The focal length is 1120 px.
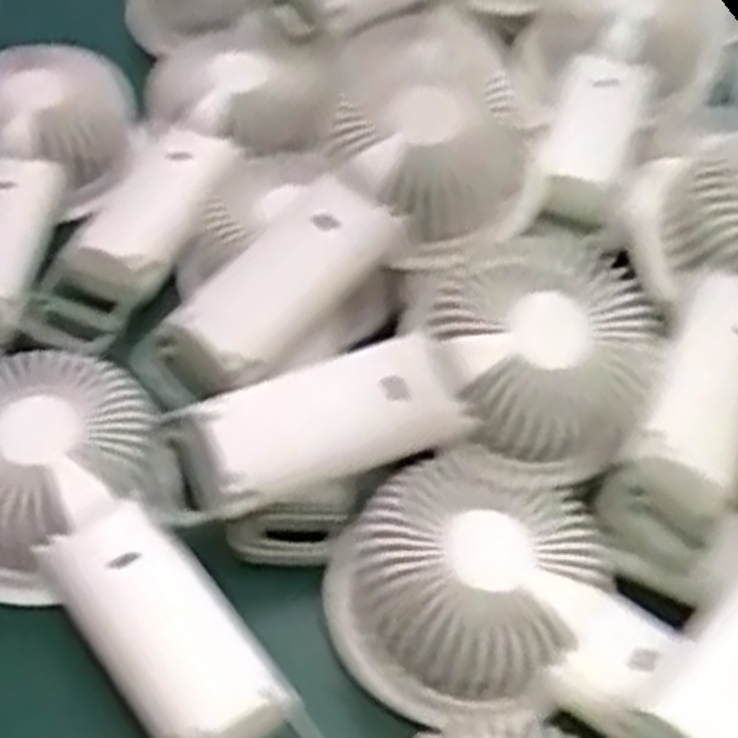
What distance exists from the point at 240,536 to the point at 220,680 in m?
0.062

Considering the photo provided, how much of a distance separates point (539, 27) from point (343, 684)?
1.069 ft

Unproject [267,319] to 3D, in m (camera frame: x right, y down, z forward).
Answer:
(-0.037, -0.018, 0.406)

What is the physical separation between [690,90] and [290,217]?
0.240 metres

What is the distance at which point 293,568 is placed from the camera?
15.52 inches

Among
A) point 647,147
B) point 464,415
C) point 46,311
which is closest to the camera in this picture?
point 464,415

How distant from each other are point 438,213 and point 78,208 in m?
0.166

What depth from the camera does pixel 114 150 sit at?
50.8 centimetres

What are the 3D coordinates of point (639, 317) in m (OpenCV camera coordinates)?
(0.096, -0.019, 0.403)

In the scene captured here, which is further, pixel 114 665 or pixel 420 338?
pixel 420 338

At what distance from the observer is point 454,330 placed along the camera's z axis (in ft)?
1.281

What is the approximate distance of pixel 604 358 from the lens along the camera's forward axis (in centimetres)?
38.9

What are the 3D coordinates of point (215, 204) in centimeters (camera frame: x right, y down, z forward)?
(-6.3, -6.8, 45.9)

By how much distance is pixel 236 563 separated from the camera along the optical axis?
1.311 feet

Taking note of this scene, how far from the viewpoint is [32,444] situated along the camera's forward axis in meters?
0.379

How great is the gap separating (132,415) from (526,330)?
5.49 inches

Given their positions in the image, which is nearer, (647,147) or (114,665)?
(114,665)

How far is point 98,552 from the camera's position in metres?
0.362

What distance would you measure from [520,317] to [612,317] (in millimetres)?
35

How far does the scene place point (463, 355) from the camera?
383 mm

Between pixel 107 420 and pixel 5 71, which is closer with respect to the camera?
pixel 107 420

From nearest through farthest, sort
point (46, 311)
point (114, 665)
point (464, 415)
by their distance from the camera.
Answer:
point (114, 665) → point (464, 415) → point (46, 311)

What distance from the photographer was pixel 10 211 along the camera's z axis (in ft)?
1.529
